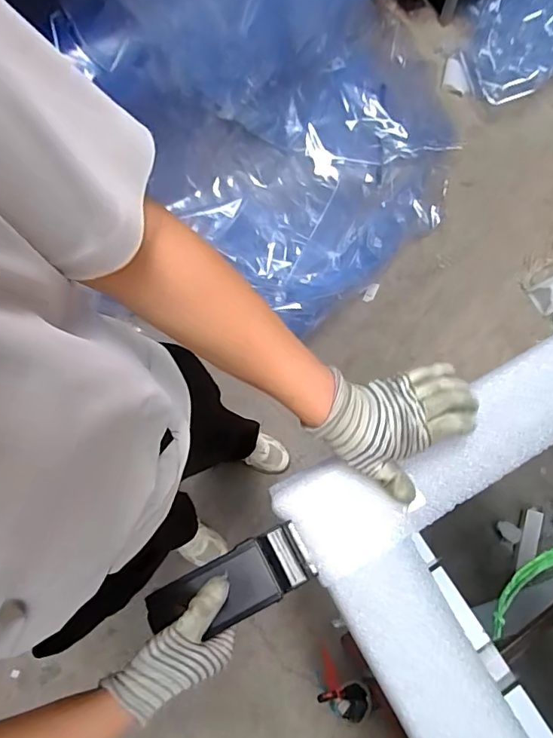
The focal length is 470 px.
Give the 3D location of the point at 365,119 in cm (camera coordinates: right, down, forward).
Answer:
(30.3, -80.5, 169.5)

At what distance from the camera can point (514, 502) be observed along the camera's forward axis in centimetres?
129.0

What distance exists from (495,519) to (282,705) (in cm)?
79.4

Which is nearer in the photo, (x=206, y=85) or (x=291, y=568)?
(x=291, y=568)

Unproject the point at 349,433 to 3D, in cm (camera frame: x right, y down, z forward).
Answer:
(6.5, 6.0, 40.8)

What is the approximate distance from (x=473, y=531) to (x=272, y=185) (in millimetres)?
1263

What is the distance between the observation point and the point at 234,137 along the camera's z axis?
5.287 ft

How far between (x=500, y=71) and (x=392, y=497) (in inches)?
69.63

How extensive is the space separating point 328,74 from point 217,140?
1.486 feet

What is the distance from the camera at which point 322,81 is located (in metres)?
1.706

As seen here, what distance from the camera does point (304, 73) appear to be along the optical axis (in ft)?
5.327

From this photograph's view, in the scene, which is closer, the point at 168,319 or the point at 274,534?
the point at 168,319

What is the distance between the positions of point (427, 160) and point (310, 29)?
1.682ft

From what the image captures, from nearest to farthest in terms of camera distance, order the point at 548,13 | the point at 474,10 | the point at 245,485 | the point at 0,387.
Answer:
1. the point at 0,387
2. the point at 245,485
3. the point at 548,13
4. the point at 474,10

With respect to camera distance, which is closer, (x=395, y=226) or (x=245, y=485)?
(x=245, y=485)

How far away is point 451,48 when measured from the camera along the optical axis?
1776 mm

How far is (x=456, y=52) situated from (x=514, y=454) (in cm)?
175.6

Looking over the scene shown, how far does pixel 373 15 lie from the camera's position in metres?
1.679

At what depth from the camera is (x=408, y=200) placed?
5.236 ft

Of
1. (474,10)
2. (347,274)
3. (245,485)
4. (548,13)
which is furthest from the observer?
(474,10)

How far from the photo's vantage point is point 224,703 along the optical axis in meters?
1.211

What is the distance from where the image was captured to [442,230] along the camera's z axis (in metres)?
1.618

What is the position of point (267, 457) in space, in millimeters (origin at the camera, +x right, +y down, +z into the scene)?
(-23, 255, 1299)
